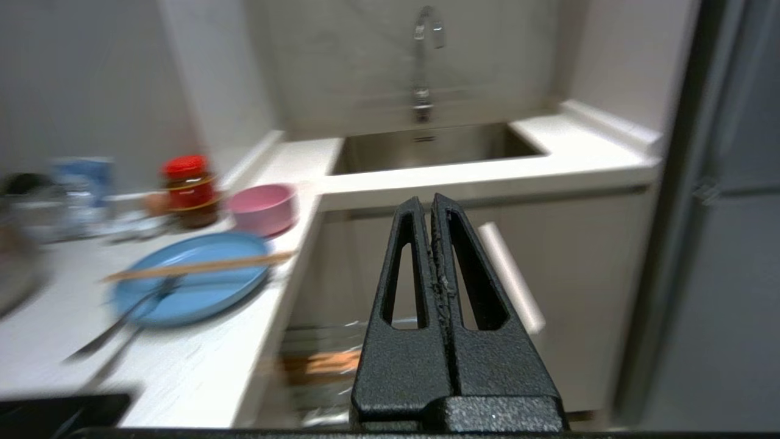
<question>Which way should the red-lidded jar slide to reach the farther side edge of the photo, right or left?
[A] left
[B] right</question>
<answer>B</answer>
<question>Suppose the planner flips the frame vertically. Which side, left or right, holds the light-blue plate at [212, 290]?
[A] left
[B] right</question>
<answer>A</answer>
